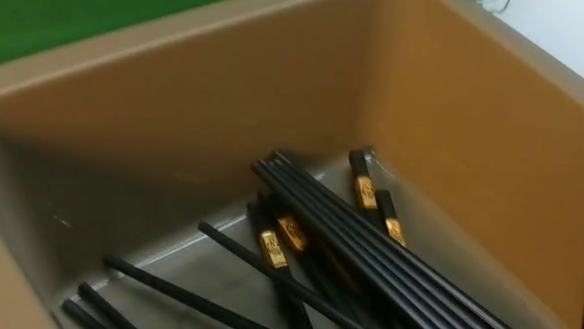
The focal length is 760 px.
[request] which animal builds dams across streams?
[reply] beaver
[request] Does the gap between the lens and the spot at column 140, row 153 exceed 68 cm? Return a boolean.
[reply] False
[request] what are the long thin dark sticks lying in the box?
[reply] chopsticks
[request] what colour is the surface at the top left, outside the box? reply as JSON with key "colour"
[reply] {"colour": "green"}
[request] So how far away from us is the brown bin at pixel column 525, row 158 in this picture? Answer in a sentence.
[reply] The depth at the brown bin at pixel column 525, row 158 is 31.5 cm.
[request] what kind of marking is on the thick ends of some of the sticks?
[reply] shiny gold decorative bands
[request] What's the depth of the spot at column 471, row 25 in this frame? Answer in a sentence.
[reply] The camera sees the spot at column 471, row 25 at a depth of 31.7 cm.
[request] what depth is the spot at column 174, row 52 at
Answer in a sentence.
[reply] The depth of the spot at column 174, row 52 is 28.8 cm.
